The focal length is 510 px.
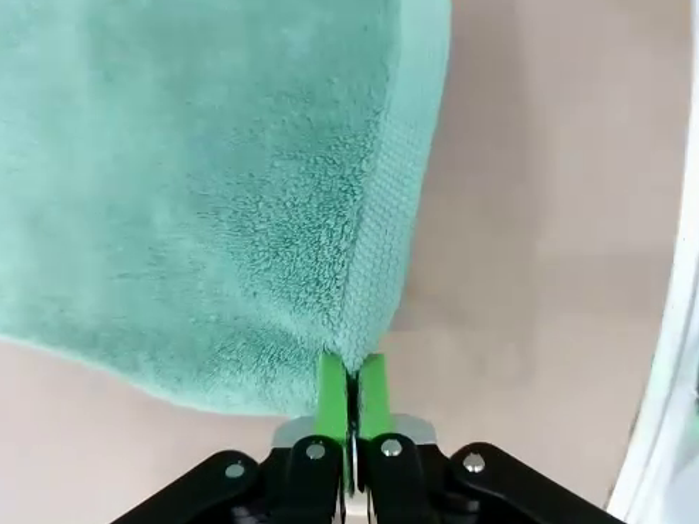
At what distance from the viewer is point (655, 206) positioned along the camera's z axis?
0.672 feet

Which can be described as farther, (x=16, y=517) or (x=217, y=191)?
(x=16, y=517)

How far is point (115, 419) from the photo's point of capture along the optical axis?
27.4 cm

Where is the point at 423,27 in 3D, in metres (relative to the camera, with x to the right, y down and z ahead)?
(0.026, -0.083, 0.168)

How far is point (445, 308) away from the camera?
0.230 meters

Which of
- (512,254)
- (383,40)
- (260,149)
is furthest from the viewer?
(512,254)

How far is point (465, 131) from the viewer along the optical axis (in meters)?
0.205

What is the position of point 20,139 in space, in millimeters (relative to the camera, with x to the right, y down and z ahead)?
(-152, -56, 199)

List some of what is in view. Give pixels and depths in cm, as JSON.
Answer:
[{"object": "towel", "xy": [173, 142], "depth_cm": 19.7}]

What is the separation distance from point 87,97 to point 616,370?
278mm

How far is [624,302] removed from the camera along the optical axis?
0.722 ft

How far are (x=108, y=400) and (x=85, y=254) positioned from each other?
0.102m

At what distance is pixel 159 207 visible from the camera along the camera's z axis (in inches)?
8.04

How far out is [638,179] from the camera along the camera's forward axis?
202 mm

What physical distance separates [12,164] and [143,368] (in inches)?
4.59

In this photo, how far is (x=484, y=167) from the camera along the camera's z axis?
0.209 meters

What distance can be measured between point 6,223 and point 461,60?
22.4 cm

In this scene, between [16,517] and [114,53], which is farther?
[16,517]
